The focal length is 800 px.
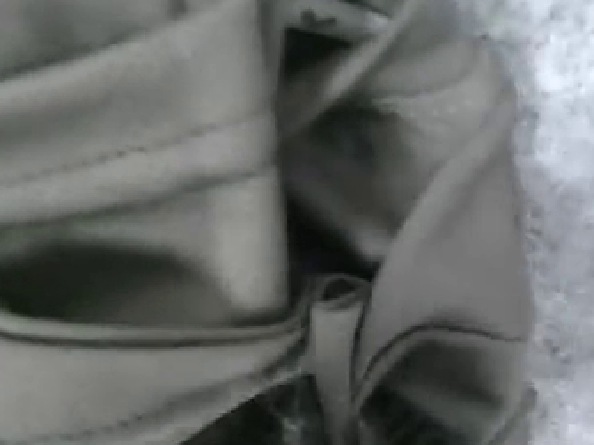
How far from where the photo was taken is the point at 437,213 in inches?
4.75

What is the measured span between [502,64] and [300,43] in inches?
1.26

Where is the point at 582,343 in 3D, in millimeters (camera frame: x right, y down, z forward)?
(52, 22, 143)

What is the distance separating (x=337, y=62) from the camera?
0.386ft

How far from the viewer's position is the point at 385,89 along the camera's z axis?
120 mm

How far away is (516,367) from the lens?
0.13m

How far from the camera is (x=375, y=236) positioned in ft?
0.41

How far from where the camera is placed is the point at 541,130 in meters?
0.13

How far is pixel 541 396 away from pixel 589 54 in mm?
63

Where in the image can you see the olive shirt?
(54, 201)

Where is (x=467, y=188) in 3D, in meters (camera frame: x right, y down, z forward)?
(0.026, -0.005, 0.121)

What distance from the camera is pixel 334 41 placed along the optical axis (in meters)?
0.12

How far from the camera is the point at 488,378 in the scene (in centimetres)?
13.3

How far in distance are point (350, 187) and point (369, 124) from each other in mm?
10

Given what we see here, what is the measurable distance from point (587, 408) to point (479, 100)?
6.6 centimetres
